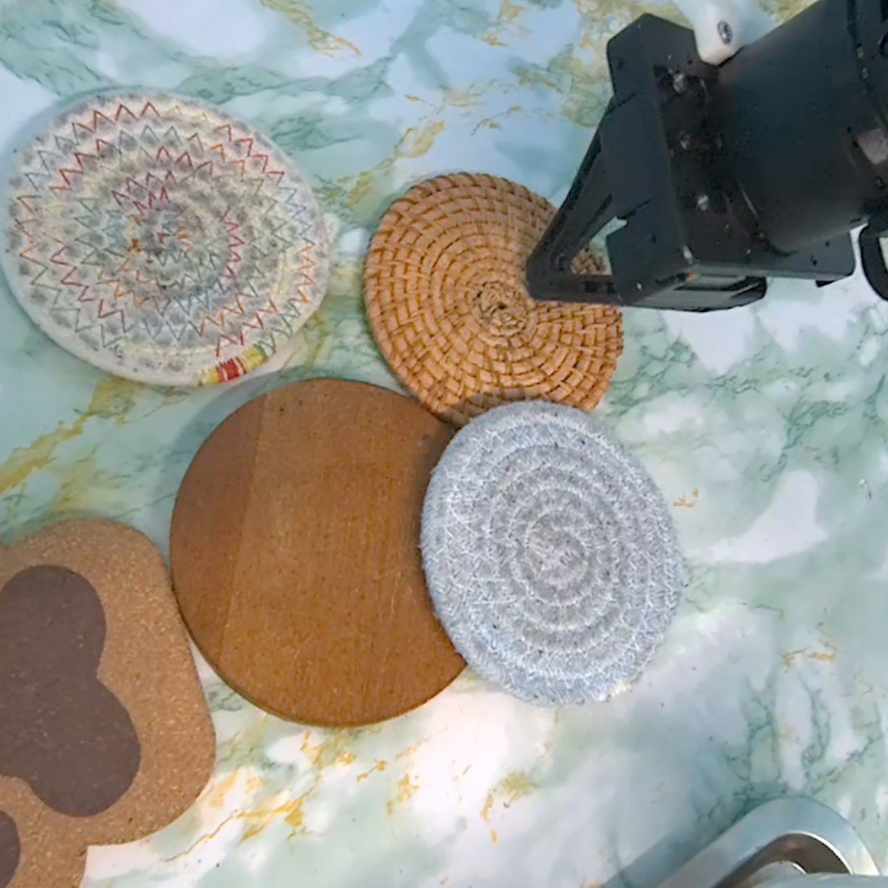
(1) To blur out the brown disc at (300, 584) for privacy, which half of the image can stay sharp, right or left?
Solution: Right
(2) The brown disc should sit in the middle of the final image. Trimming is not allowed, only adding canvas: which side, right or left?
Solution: Left
